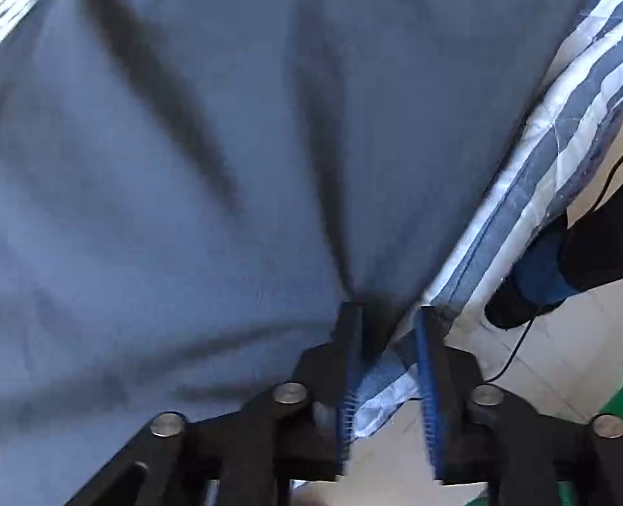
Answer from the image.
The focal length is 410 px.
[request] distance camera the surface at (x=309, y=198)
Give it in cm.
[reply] 12.0 cm
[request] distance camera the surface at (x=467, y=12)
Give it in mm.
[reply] 133 mm
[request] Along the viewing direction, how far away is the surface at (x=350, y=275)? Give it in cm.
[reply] 11.9 cm
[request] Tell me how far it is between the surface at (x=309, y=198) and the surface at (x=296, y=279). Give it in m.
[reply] 0.024 m
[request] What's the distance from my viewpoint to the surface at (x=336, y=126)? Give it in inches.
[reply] 5.1 in
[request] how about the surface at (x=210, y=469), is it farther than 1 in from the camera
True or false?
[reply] true
